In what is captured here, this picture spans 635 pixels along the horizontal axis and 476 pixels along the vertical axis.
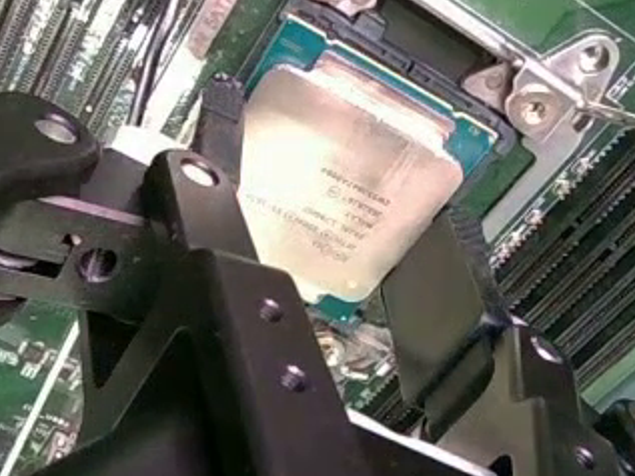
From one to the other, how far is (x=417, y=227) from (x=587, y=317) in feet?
0.168

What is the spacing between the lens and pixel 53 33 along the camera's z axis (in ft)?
0.470

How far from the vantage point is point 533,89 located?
0.146m

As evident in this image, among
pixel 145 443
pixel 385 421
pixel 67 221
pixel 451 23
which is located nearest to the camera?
pixel 145 443

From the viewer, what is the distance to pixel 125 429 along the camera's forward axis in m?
0.073

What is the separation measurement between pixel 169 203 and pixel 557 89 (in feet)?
0.264

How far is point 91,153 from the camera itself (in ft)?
0.342

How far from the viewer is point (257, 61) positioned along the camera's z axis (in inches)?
5.66

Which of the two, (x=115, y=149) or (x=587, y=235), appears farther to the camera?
(x=587, y=235)

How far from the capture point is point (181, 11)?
0.142 m

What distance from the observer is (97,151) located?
10.7 centimetres

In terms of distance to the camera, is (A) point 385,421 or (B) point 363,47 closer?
(B) point 363,47

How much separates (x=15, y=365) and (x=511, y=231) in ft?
0.398

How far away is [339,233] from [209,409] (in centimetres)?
8.2

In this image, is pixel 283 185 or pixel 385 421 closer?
pixel 283 185

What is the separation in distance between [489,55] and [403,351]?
5.7 cm

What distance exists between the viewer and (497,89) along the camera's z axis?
149 mm

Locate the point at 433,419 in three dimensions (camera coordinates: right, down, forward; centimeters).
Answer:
(1.9, 2.9, 12.9)

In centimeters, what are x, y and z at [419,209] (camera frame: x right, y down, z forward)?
(1.9, -0.6, 15.3)

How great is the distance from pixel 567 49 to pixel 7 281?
105 mm

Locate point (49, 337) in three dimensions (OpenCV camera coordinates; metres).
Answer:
(-0.064, 0.024, 0.186)

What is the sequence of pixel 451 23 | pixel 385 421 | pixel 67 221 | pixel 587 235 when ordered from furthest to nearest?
1. pixel 385 421
2. pixel 587 235
3. pixel 451 23
4. pixel 67 221

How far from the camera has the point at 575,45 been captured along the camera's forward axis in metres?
0.147
